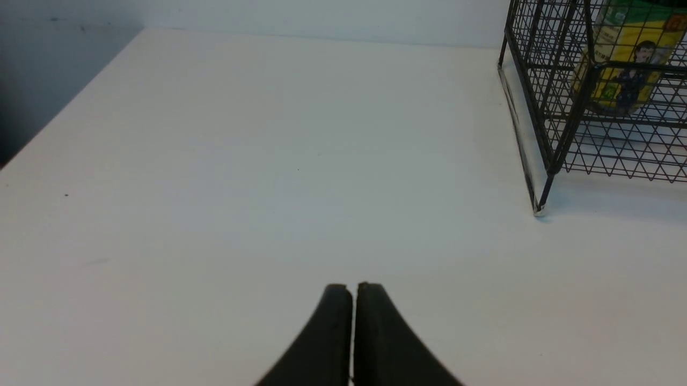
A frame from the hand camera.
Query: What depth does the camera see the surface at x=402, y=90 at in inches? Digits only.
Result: 18
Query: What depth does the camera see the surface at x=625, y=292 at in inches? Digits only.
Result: 11
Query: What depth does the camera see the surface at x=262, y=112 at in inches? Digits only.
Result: 16
